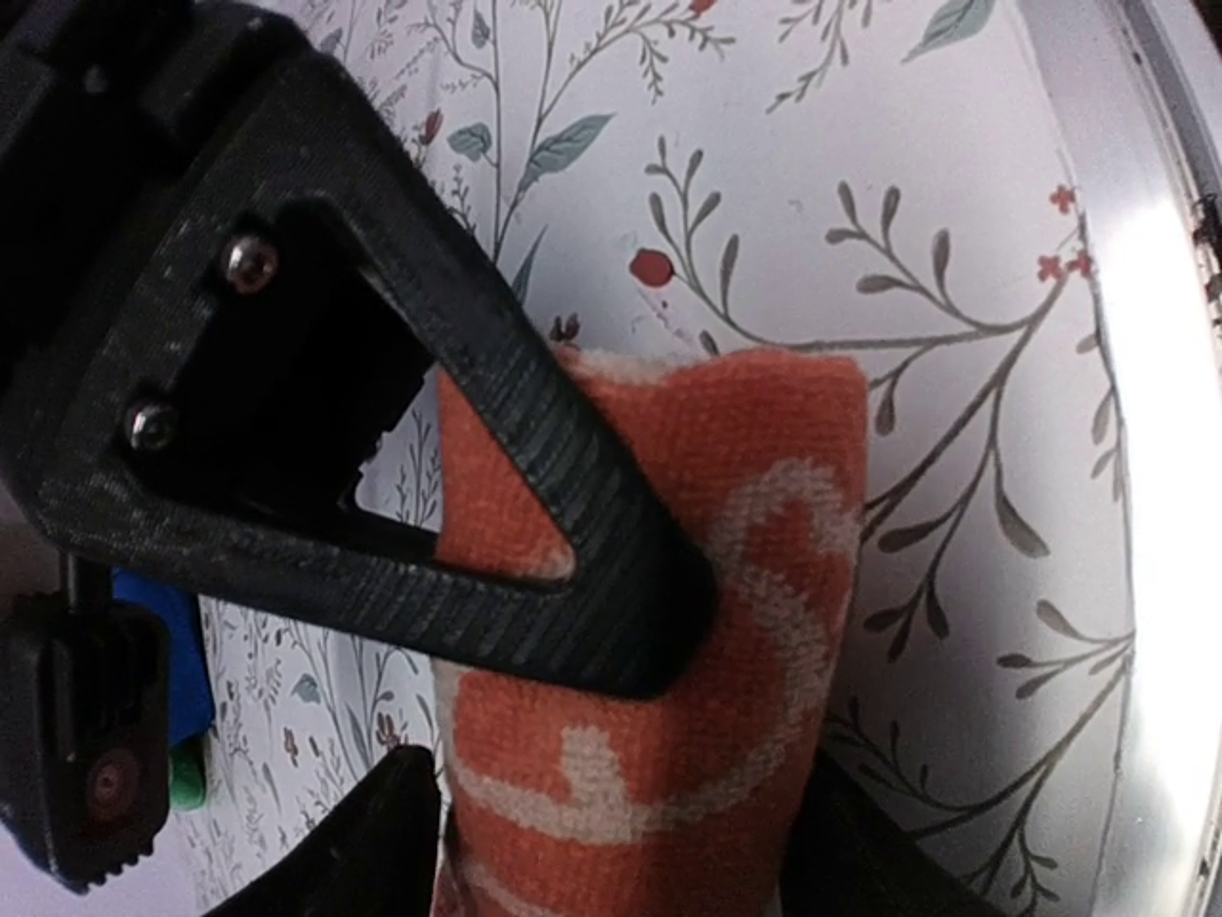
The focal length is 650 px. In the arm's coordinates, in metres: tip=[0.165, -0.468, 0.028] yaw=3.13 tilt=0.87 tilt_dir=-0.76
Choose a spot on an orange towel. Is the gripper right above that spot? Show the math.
Orange towel: at (600, 807)
Where the gripper would land: (607, 778)
Offset right in the picture ~ 0.020 m
Offset up in the picture ~ 0.009 m (measured parallel to the ground, though from here the point appears below the landing spot)
Picture right, in the arm's axes = (cos(yaw), sin(yaw)) = (cos(3.13), sin(3.13)) = (-1.000, 0.012)
Picture up, in the arm's axes = (-sin(yaw), cos(yaw)) = (-0.012, -1.000)
Move = offset right * picture right + offset up * picture up = 0.020 * (-1.000, 0.012) + 0.009 * (-0.012, -1.000) = (-0.020, -0.009) m
Goal = tip + move = (0.165, -0.468) + (-0.020, -0.009) = (0.145, -0.477) m
Length of the move = sqrt((-0.020)**2 + (-0.009)**2) = 0.022 m
Lined up (within 0.02 m)? 0.022 >= 0.02, so no
